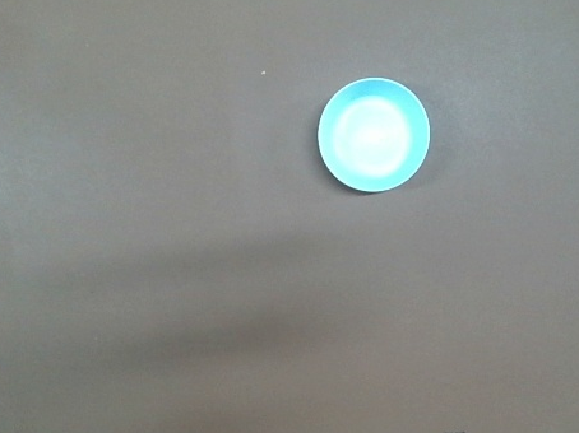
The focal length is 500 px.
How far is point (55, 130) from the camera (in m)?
0.572
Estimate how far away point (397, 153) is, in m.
0.569
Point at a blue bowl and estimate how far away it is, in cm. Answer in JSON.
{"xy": [374, 124], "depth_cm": 56.5}
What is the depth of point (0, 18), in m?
0.551
